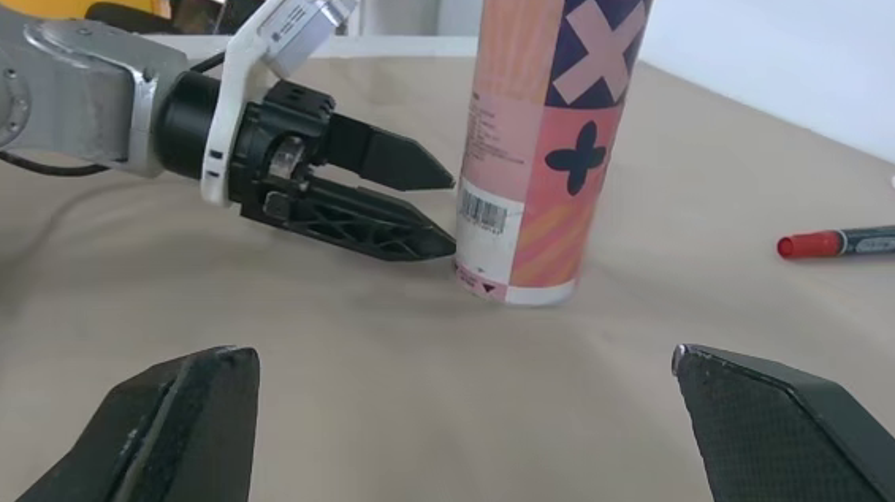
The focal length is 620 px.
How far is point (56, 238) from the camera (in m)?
0.320
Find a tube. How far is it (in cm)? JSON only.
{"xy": [556, 122], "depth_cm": 24.5}
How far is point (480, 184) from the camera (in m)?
0.272
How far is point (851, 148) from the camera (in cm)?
57.4
